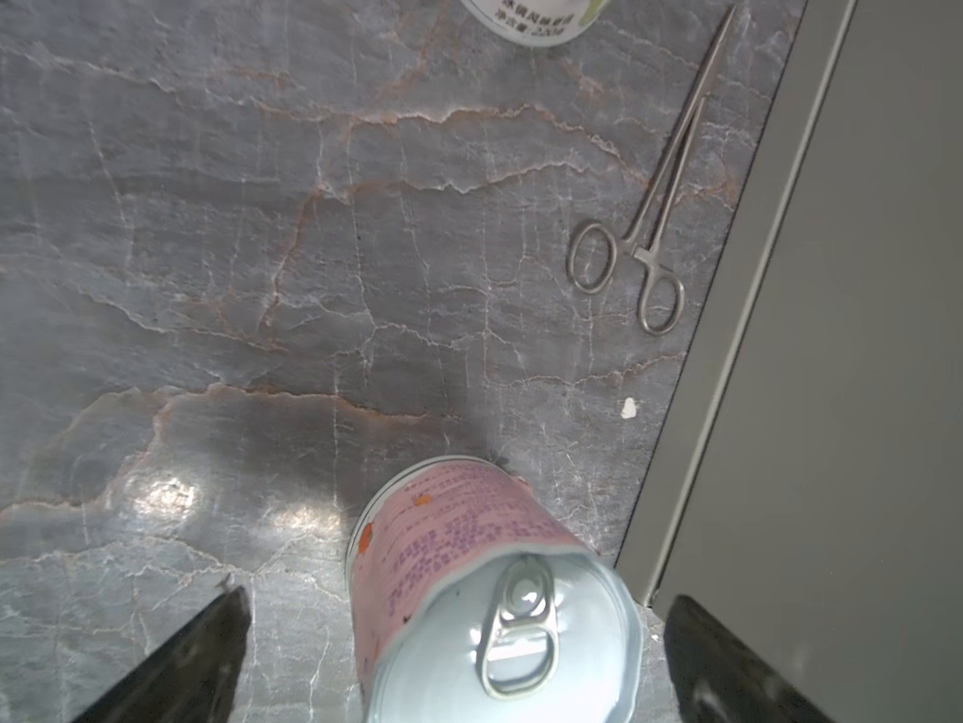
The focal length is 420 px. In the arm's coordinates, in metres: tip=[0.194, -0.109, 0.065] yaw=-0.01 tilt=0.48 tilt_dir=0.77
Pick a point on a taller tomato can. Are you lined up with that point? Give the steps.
Taller tomato can: pixel (496, 624)
Going straight down, the gripper lands at: (449, 614)
Offset right in the picture ≈ 0.011 m
Offset up in the picture ≈ -0.005 m
Picture right, in the arm's axes = (cos(yaw), sin(yaw)) = (cos(-0.01), sin(-0.01)) = (1.000, -0.010)
Picture up, in the arm's axes = (-sin(yaw), cos(yaw)) = (0.010, 1.000)
Move = offset right · picture right + offset up · picture up = 0.011 · (1.000, -0.010) + (-0.005) · (0.010, 1.000) = (0.011, -0.005) m
Goal = tip + move = (0.194, -0.109) + (0.011, -0.005) = (0.205, -0.114) m
Distance to move = √(0.011² + (-0.005)²) = 0.012 m
Lined up (within 0.02 m)? 0.012 < 0.02, so yes
